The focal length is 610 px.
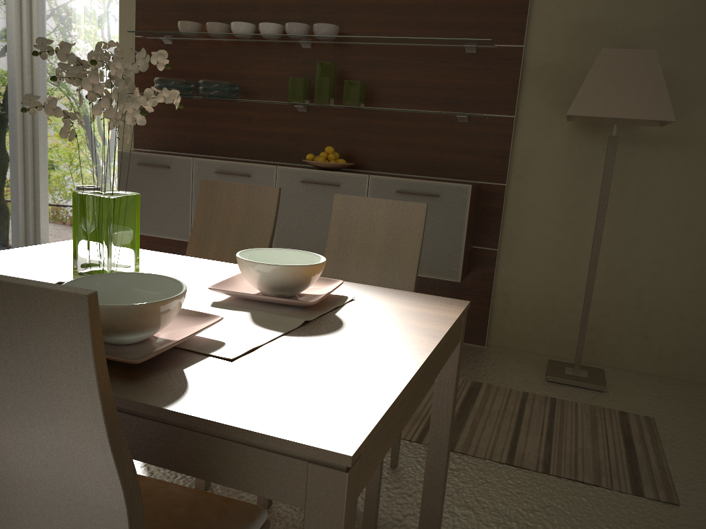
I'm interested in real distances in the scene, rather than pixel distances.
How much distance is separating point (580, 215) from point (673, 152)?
0.60 m

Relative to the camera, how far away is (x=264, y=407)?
946 millimetres

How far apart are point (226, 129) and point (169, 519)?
3.53 metres

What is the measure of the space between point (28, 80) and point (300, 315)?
4629mm

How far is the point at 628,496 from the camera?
2278 mm

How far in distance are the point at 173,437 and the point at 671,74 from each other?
3.45 metres

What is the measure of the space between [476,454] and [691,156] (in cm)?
216

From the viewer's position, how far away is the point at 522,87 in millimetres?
3654

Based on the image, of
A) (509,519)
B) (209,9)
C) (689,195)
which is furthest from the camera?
(209,9)

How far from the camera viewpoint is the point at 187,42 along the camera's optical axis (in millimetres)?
4316

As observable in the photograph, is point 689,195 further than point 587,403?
Yes

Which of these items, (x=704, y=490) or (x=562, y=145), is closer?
(x=704, y=490)

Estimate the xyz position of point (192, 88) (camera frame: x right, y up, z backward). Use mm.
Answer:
(-1094, 1202, -4172)

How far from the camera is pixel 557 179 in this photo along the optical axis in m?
3.67

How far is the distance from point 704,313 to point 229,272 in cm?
292

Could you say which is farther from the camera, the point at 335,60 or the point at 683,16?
the point at 335,60

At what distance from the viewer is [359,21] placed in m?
3.88

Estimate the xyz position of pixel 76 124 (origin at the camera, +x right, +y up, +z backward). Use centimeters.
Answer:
(-224, 114, -495)

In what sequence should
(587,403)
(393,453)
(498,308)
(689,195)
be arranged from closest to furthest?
1. (393,453)
2. (587,403)
3. (689,195)
4. (498,308)

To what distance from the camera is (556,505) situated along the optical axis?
2.18 meters

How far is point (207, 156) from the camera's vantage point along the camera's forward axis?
440 cm

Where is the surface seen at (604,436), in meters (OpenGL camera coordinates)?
(1.14, -0.78, -2.77)

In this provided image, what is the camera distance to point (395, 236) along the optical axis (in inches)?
87.5
